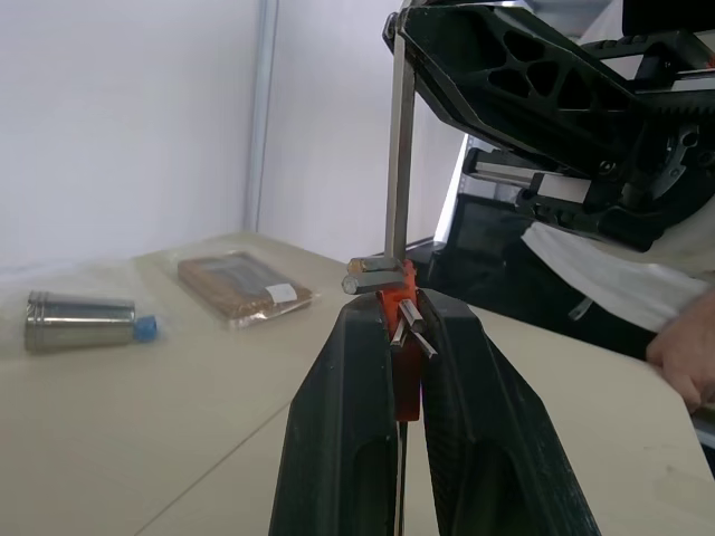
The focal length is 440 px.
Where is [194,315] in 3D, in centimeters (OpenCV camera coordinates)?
(-19.7, 5.7, 53.8)

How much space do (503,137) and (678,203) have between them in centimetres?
5.3

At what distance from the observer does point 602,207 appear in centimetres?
11.6

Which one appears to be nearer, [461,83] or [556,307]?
[461,83]

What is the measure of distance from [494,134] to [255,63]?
0.98 metres

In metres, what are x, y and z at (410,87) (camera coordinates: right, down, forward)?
(0.011, -0.038, 0.091)

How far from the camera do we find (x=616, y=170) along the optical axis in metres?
0.11

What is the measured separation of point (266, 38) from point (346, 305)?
998 mm

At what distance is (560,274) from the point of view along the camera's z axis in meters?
0.78

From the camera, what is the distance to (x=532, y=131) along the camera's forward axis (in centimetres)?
10.3

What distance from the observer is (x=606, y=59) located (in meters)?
0.12

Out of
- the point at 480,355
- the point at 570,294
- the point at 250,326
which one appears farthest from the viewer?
the point at 570,294

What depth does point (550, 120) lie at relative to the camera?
0.10 metres

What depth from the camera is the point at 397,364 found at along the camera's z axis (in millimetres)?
81

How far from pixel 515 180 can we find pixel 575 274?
710mm

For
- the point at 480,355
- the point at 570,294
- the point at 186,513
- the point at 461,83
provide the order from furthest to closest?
1. the point at 570,294
2. the point at 186,513
3. the point at 461,83
4. the point at 480,355

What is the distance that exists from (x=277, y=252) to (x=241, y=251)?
10.1 centimetres

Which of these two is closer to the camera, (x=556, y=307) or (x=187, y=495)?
(x=187, y=495)

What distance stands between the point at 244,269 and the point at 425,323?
22.31 inches

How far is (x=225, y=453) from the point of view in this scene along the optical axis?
34.7 centimetres

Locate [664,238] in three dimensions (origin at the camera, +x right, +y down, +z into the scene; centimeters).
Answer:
(8.9, -0.9, 12.7)

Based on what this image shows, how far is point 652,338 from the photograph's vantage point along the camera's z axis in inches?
27.29

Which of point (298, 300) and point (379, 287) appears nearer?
point (379, 287)
